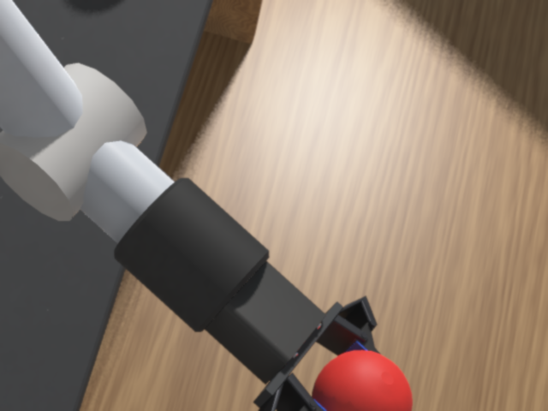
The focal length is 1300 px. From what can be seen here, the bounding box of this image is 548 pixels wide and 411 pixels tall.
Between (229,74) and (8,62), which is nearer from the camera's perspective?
(8,62)

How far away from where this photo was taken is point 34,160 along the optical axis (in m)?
0.79

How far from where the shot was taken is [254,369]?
0.82 meters

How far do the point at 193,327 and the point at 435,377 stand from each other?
98.4 centimetres

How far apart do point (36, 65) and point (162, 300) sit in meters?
0.17

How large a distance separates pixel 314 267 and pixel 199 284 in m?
1.01

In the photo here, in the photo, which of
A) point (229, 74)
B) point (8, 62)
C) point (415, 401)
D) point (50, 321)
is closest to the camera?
point (8, 62)

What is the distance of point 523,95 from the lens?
1.97 meters

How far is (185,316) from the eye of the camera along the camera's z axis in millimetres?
815

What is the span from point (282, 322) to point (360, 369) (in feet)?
0.19

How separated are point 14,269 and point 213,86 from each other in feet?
3.20

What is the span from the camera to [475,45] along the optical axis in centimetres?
199.9

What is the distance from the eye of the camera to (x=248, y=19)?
6.210 feet

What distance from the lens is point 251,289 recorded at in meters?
0.82

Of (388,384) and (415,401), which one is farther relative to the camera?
(415,401)

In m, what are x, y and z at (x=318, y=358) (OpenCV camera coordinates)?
(0.060, 0.205, 1.743)

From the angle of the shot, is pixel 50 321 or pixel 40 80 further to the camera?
pixel 50 321

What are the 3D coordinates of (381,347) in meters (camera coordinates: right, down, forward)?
(0.146, 0.192, 1.762)

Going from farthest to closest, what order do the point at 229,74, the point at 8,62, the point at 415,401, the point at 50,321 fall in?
the point at 229,74 > the point at 415,401 > the point at 50,321 > the point at 8,62

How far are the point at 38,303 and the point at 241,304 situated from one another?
21.1cm

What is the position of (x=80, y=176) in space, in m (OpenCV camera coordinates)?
(-0.120, -0.018, 0.808)

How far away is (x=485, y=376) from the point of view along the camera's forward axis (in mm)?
1763

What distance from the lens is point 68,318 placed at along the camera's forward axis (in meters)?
0.95
